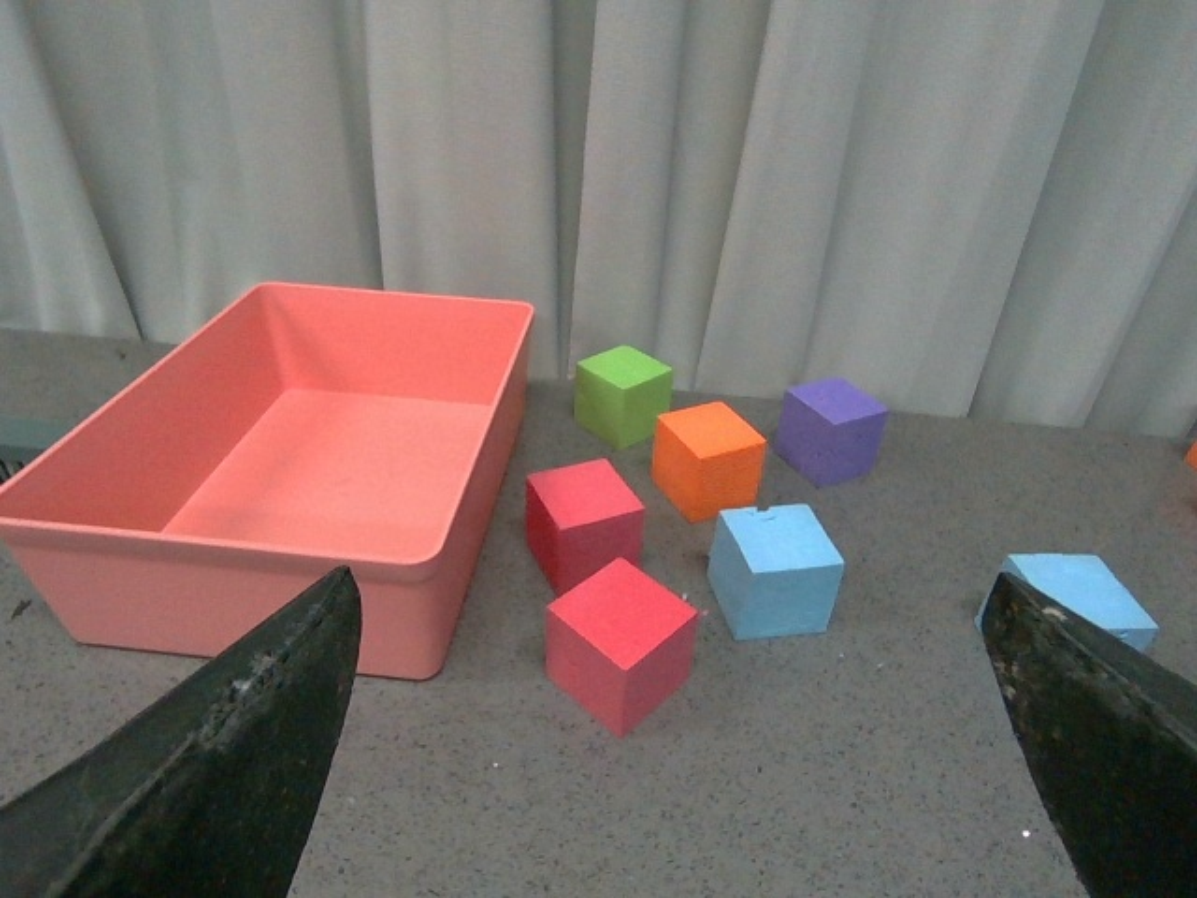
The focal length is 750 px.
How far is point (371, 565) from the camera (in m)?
0.366
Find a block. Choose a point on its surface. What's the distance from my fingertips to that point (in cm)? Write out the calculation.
Where the fingertips would meet: pixel (673, 595), depth ≈ 10.2 cm
Block: pixel (621, 635), depth ≈ 39.0 cm
Forward = object depth - fingertip depth = 39.0 - 10.2 = 28.8 cm
Right of the fingertips ≈ 0.3 cm
Down from the fingertips ≈ 7.3 cm
Distance = √(forward² + right² + down²) = √(28.8² + 0.3² + 7.3²) = 29.7 cm
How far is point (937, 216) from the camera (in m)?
0.619
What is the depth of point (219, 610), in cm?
40.3
